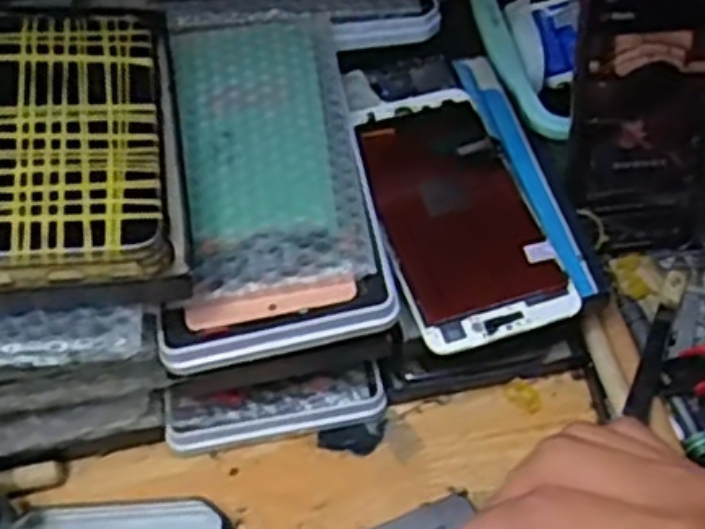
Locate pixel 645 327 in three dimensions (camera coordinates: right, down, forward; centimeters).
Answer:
(14.5, 3.1, 44.9)

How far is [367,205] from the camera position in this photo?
42.3 cm

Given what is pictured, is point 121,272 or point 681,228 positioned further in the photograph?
point 681,228

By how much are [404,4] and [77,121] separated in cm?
18.6

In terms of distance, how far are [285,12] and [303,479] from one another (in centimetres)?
23.7

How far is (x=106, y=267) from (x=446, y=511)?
17.2cm

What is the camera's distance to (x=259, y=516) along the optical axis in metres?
0.418

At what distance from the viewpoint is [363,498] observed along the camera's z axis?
16.55 inches

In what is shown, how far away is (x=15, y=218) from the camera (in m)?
0.382

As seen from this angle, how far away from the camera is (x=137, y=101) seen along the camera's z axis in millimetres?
430

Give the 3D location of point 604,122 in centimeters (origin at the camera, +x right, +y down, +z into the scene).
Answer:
(12.3, -6.9, 44.8)

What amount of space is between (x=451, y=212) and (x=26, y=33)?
0.687 ft

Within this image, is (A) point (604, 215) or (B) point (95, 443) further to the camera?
(A) point (604, 215)

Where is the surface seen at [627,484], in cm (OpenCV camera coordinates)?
(9.1, 7.3, 30.1)

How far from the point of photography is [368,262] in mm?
404

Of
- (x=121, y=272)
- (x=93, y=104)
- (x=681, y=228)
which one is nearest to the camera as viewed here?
(x=121, y=272)

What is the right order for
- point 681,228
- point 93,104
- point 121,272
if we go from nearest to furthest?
point 121,272 → point 93,104 → point 681,228

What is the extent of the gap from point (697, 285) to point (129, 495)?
0.983 ft

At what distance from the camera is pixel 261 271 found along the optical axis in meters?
0.403

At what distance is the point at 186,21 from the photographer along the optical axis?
49.4cm

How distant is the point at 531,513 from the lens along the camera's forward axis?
0.302 m

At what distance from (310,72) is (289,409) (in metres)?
0.165

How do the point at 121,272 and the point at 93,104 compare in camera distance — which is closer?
the point at 121,272
